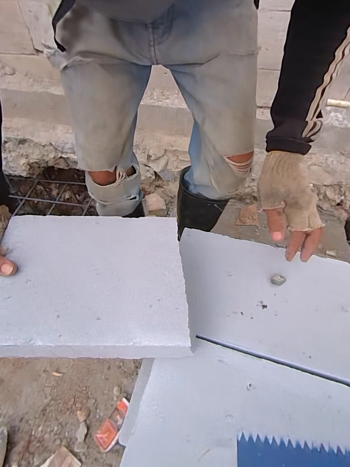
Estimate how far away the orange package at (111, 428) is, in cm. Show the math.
Edge pixels: (129, 403), (98, 448)
True span: about 14.4 cm
Span in pixels = sqrt((129 - 98)^2 + (448 - 403)^2) = 55 px
Focal length: about 250 px
Distance from the camera = focal length * true span / span in pixels = 250 * 14.4 / 55 = 65.5 cm
